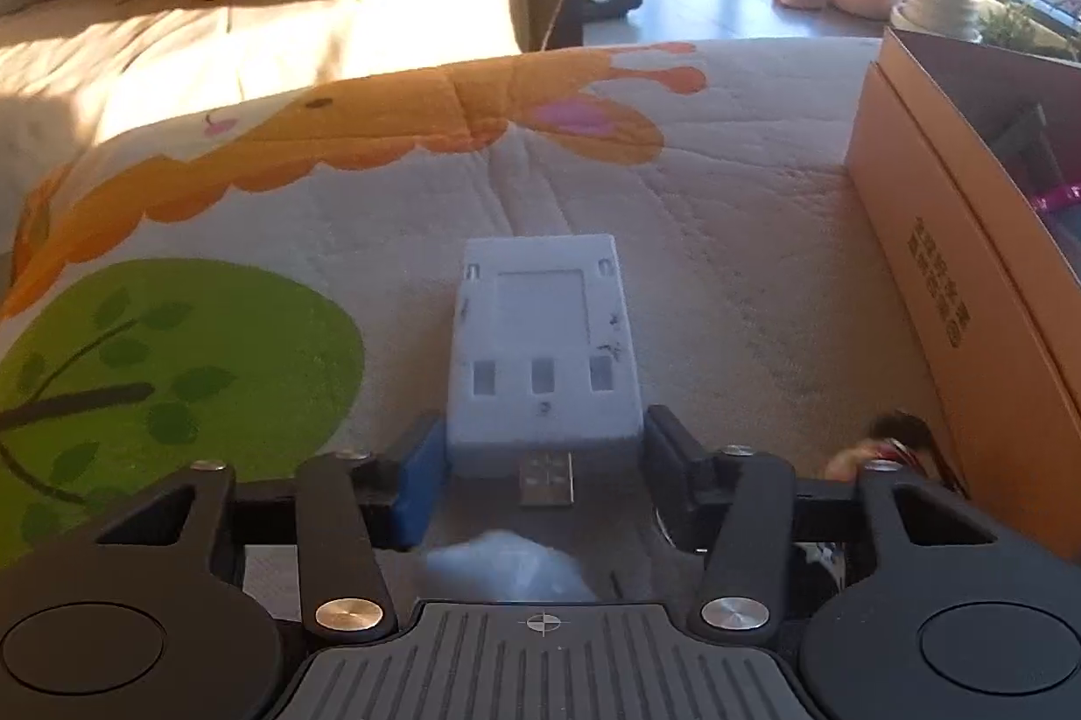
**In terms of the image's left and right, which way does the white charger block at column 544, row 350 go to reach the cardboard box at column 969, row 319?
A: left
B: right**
B

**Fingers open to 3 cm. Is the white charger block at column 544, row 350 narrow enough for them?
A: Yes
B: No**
B

